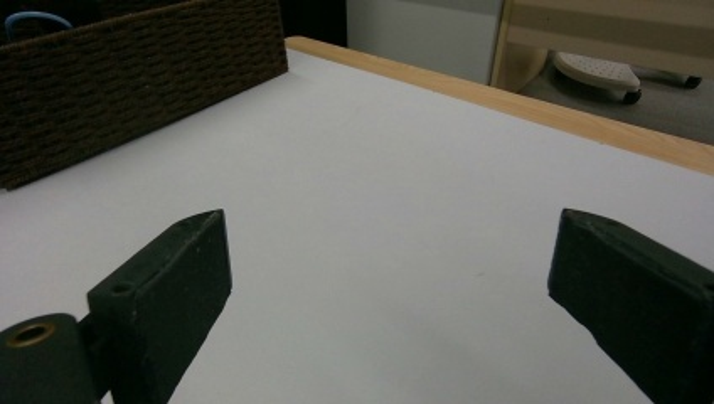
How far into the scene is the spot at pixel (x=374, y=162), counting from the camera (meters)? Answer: Estimated at 0.365 meters.
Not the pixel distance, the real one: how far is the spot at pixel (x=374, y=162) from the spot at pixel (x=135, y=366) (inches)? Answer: Roughly 12.4 inches.
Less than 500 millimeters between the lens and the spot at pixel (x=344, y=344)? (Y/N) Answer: Y
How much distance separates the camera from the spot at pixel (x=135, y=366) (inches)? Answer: It's 2.5 inches away.
